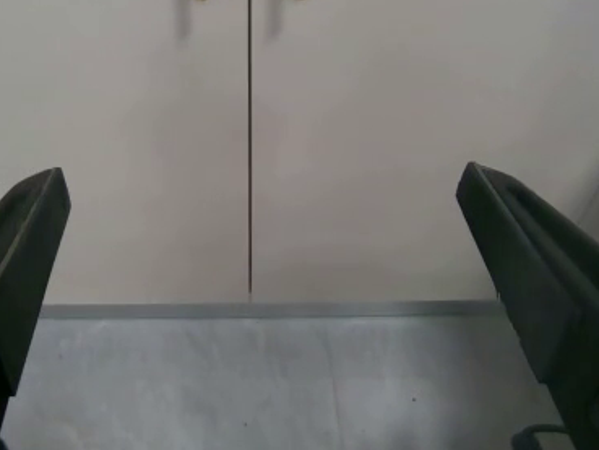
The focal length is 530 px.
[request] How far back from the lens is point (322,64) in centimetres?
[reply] 46.7 cm
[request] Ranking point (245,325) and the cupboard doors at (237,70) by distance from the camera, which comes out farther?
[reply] point (245,325)
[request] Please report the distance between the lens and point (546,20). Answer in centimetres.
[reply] 46.0 cm
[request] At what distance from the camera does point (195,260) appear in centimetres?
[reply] 64.2 cm
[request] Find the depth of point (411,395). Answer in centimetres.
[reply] 76.8 cm
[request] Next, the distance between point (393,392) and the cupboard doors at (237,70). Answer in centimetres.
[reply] 51.1 cm
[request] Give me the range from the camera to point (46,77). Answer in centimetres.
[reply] 44.3 cm
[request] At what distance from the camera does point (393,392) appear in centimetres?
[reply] 76.9 cm
